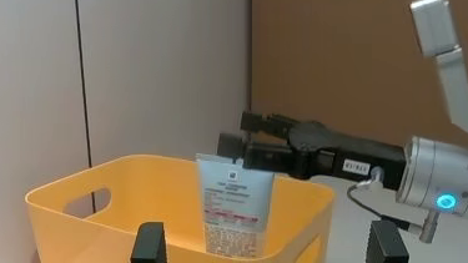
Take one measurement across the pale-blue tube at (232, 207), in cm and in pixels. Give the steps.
Real span ≈ 6.5 cm
Edges: (202, 204), (270, 211)
Span in pixels = sqrt((270 - 202)^2 + (211 - 204)^2) = 68 px
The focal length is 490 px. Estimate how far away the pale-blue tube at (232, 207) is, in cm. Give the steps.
Depth = focal length * real span / span in pixels = 490 * 6.5 / 68 = 46.8 cm
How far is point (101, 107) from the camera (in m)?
0.639
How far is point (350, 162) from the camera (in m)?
0.393
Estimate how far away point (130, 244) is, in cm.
44.0
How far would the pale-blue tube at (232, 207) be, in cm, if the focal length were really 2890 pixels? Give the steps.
Depth = focal length * real span / span in pixels = 2890 * 6.5 / 68 = 276.2 cm
